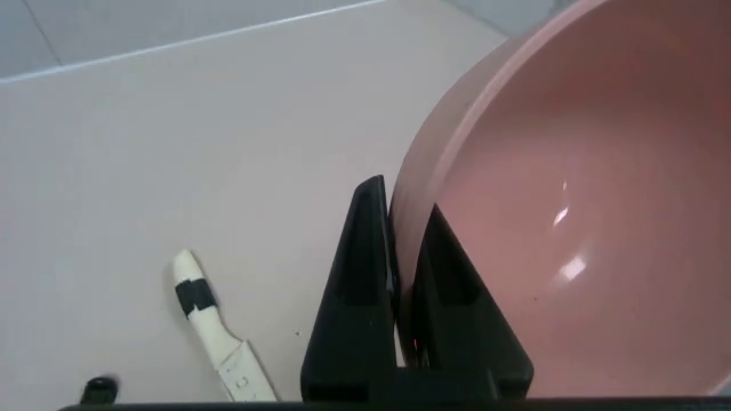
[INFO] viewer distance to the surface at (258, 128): 44.3 cm
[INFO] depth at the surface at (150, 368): 25.8 cm
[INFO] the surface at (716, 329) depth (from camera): 13.1 cm
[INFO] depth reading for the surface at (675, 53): 11.4 cm
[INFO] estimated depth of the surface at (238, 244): 33.3 cm
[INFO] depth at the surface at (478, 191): 13.8 cm
